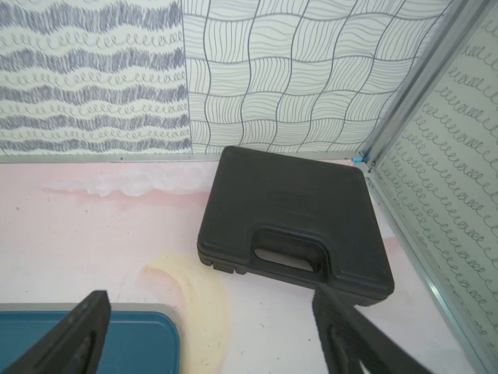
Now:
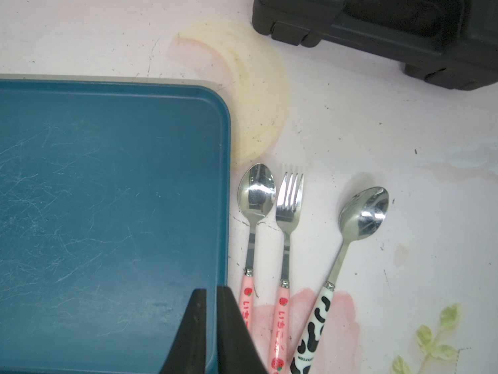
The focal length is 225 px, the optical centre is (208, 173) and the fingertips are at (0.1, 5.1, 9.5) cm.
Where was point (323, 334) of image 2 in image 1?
out of view
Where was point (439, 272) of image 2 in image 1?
out of view
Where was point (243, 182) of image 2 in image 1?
out of view
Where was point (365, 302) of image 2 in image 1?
out of view
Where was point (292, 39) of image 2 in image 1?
[227, 270]
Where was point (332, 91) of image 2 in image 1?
[265, 309]
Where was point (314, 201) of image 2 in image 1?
out of view
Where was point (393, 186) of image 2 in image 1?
out of view
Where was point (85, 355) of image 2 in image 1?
out of view
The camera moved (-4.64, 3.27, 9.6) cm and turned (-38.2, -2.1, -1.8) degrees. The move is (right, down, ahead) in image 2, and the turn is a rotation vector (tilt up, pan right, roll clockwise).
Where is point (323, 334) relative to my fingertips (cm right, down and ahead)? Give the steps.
Match in image 1: out of view, so can't triangulate
Estimated depth ≈ 21.5 cm
Right of the camera ≈ 11.0 cm
Down from the camera ≈ 14.4 cm
From the fingertips = (right, down, depth) − fingertips = (11.0, 14.4, 21.5) − (0.1, 5.1, 9.5) = (10.9, 9.3, 12.0) cm
Between the fingers? no
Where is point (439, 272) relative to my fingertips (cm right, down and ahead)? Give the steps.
Match in image 1: out of view, so can't triangulate
Estimated depth ≈ 21.8 cm
Right of the camera ≈ 22.5 cm
Down from the camera ≈ 9.0 cm
From the fingertips = (right, down, depth) − fingertips = (22.5, 9.0, 21.8) − (0.1, 5.1, 9.5) = (22.4, 3.9, 12.3) cm
Between the fingers? no
